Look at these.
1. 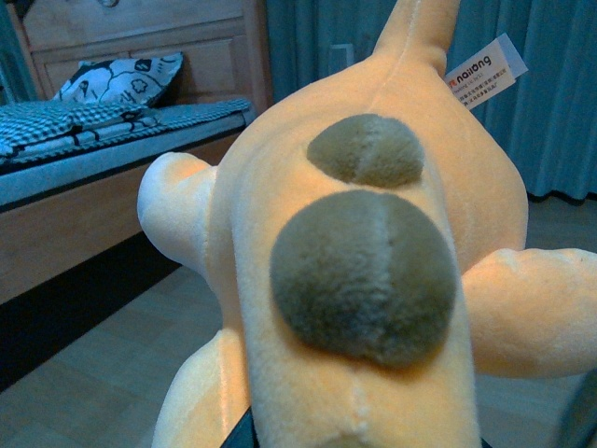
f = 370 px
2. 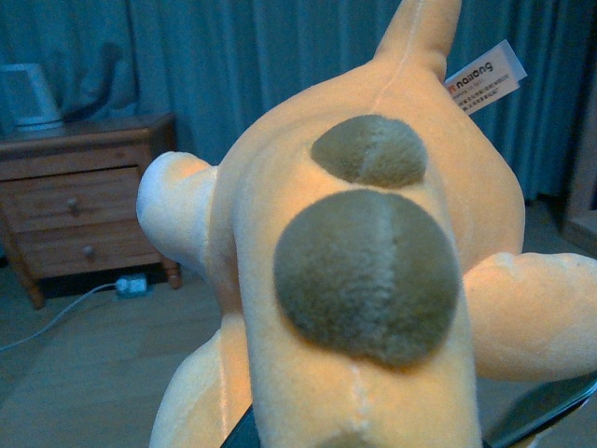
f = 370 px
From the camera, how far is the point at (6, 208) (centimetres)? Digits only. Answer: 99.6
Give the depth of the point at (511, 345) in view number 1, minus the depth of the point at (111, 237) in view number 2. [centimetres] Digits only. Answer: -95.2
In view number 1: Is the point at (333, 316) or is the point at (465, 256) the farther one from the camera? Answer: point at (465, 256)
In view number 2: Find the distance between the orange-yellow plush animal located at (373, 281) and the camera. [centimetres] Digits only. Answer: 5.3
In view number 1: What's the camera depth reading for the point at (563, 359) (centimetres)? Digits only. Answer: 9.9
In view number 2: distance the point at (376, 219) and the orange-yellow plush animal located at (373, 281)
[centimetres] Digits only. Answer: 1.0
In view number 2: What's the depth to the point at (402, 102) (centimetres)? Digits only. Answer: 13.3
